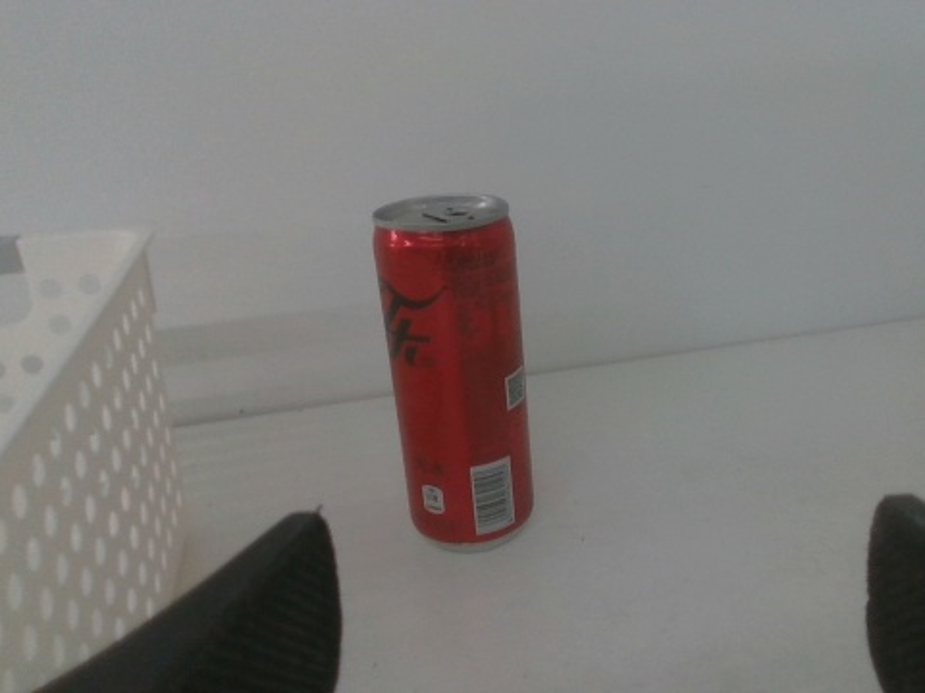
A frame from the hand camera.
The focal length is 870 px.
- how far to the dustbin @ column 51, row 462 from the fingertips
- Roughly 17.6 cm.
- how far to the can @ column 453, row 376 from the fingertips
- Roughly 22.2 cm.
